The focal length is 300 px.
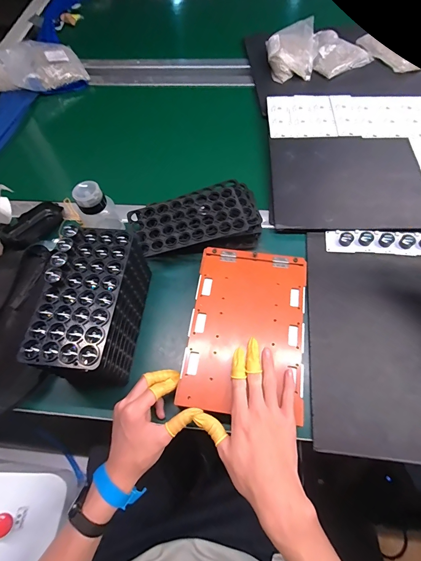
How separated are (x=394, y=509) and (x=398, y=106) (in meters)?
0.996

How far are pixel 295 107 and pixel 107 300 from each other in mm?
606

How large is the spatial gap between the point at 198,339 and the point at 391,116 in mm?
646

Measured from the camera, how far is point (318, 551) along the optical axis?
293mm

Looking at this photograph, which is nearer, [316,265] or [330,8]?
[316,265]

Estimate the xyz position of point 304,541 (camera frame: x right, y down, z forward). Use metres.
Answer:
(0.091, 0.253, 0.295)

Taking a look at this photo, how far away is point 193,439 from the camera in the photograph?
0.576 metres

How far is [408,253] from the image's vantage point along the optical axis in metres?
0.518

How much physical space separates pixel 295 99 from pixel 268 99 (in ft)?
0.206

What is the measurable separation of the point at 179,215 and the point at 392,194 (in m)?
0.401

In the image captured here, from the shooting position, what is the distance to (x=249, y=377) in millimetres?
396

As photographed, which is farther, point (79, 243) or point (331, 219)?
point (331, 219)

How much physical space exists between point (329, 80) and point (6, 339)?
87.4cm

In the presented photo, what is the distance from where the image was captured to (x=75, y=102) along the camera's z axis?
84.0 centimetres

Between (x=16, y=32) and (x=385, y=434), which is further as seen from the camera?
(x=16, y=32)

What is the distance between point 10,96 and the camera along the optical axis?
79.0cm

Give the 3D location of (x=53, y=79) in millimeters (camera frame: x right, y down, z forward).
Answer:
(-415, -530, 799)

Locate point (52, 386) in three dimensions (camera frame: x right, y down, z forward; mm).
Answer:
(-238, 160, 458)

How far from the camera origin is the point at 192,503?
52.3 cm

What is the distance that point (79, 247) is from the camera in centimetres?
42.2

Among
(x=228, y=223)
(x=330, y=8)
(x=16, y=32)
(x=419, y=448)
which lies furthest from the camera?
(x=330, y=8)

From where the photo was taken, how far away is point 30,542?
458 millimetres

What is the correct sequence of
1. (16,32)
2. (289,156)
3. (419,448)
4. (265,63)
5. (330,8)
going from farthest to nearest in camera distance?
(330,8), (16,32), (265,63), (289,156), (419,448)
